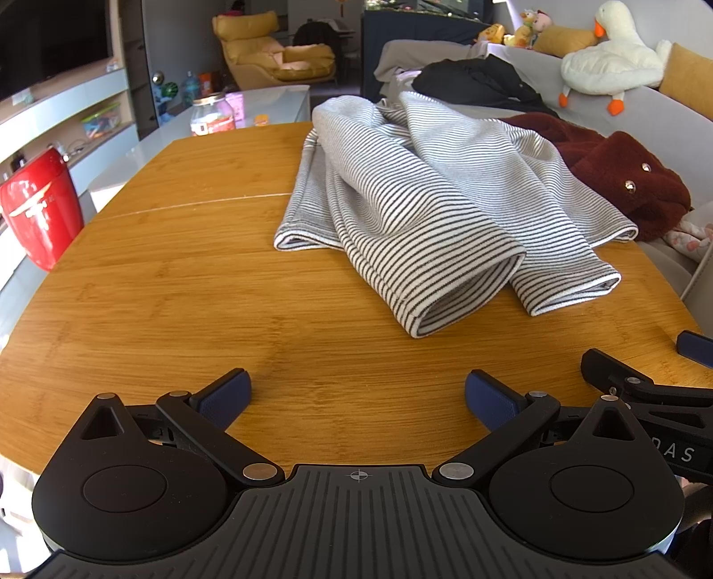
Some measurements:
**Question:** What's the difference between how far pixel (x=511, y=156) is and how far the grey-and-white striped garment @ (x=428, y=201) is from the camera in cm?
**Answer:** Estimated 12.0 cm.

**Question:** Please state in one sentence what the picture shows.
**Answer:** The picture shows a robotic gripper facing a striped garment laid on a wooden table in a living space.

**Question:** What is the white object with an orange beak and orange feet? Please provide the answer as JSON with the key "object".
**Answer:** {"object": "plush bird toy"}

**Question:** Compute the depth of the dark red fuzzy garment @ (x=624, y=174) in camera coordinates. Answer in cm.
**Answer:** The dark red fuzzy garment @ (x=624, y=174) sits about 35.3 cm away.

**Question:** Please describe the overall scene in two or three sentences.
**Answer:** A black two-fingered gripper is positioned over a wooden table on which a striped garment is lying. Behind the table is a grey sofa holding dark clothing, cushions and plush toys. A yellow armchair, a television and a shiny red object are also visible in the room.

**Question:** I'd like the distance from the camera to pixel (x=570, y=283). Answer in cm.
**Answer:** Approximately 18.1 cm.

